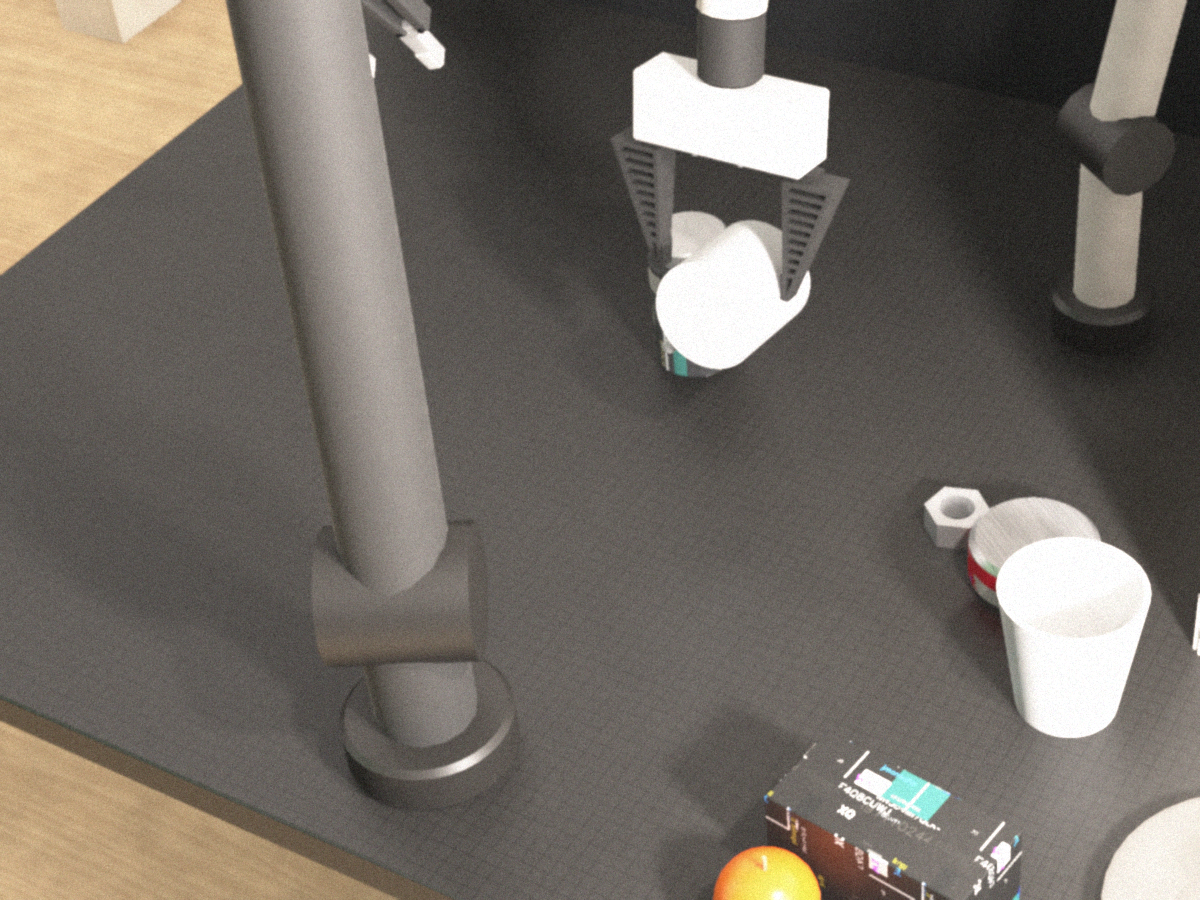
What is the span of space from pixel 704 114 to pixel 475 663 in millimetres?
381

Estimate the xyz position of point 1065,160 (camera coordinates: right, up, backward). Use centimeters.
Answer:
(38.7, 24.1, -183.3)

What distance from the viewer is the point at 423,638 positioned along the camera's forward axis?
1.276 m

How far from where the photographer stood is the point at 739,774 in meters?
1.356

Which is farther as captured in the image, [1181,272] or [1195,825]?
[1181,272]

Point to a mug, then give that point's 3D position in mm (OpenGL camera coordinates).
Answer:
[727, 296], at (84, 101, -1449)

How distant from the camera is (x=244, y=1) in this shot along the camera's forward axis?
105.8 cm

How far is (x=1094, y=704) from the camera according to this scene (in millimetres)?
1332

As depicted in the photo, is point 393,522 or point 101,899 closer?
point 393,522

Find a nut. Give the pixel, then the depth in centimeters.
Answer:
(949, 509), 150.9 centimeters

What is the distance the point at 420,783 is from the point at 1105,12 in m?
0.905

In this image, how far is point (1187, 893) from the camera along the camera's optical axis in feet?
4.111

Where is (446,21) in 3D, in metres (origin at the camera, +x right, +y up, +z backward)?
(-0.147, 0.409, -2.108)

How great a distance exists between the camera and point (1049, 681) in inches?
51.89

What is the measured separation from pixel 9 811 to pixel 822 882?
146.2 cm

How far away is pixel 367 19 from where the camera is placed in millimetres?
2125

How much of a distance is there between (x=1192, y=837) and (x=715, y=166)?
31.40 inches

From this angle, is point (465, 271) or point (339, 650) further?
point (465, 271)

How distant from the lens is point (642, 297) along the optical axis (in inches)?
68.55
